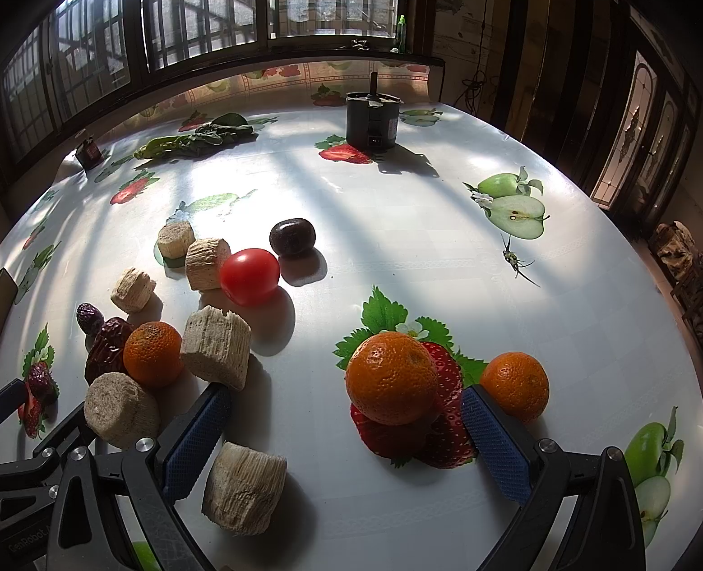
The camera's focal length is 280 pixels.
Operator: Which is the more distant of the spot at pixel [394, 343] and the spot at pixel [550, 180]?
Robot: The spot at pixel [550, 180]
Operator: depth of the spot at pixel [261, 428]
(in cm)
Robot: 9.8cm
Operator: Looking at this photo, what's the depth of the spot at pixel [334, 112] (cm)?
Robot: 38.1cm
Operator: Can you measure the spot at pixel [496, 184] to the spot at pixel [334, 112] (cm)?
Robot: 28.8cm
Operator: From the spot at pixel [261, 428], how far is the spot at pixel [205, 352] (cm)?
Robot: 3.9cm
